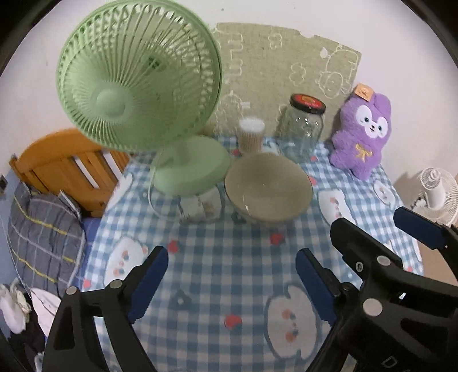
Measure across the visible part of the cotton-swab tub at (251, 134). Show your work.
True size ~ 5.7 cm
Edges: (236, 136), (264, 136)
Size in the image = 264 - 236 = 28 px
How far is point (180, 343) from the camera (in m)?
0.170
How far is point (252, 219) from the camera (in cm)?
21.7
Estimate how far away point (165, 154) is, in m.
0.342
